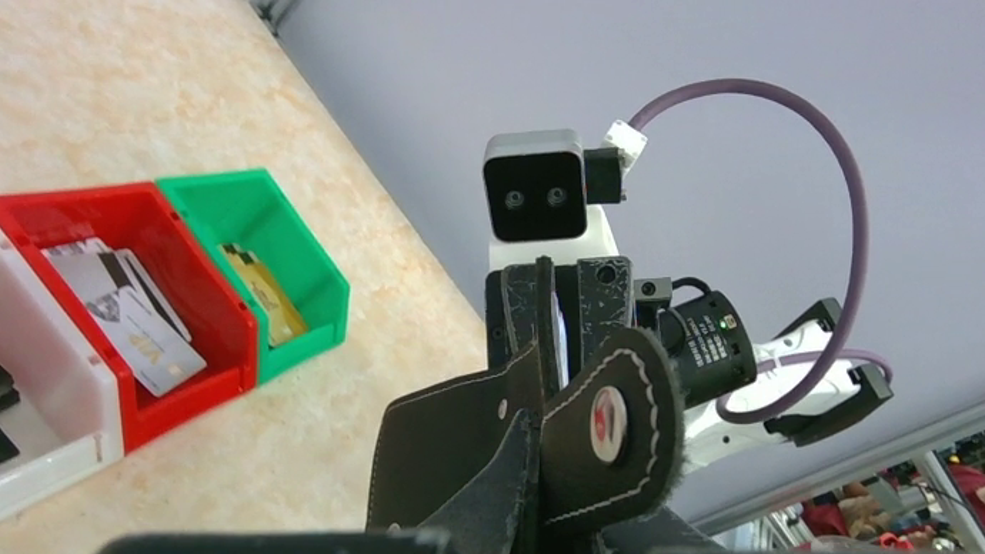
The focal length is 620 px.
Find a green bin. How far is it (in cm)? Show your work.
Location: (234, 207)
Opposite edges: (222, 173), (314, 355)
Apparent size = √((314 - 222)² + (355 - 173)²) = 204 px
Actual size ≈ 18.3 cm
Depth = focal length × actual size / apparent size = 620 × 18.3 / 204 = 55.6 cm
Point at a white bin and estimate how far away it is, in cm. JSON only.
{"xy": [62, 427], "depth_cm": 41.5}
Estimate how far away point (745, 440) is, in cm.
56.6
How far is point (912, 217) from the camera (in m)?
0.751
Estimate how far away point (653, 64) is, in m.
0.785
